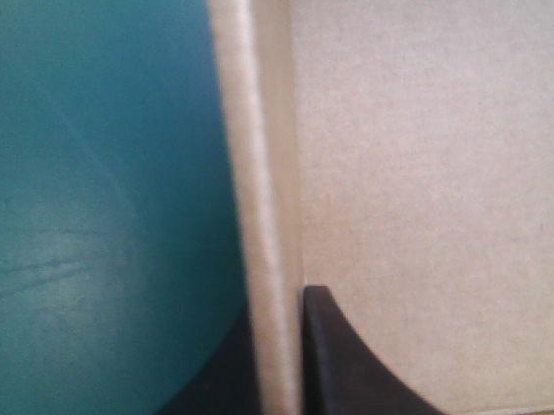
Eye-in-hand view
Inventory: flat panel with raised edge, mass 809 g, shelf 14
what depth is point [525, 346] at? about 7 inches
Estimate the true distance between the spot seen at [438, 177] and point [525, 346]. about 3 inches
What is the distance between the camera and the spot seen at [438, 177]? about 7 inches
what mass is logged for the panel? The panel's logged mass is 809 g.
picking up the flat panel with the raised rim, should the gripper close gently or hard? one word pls Gently
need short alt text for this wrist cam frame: Close-up of a panel's raised edge
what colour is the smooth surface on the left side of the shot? Teal, or dark blue-green
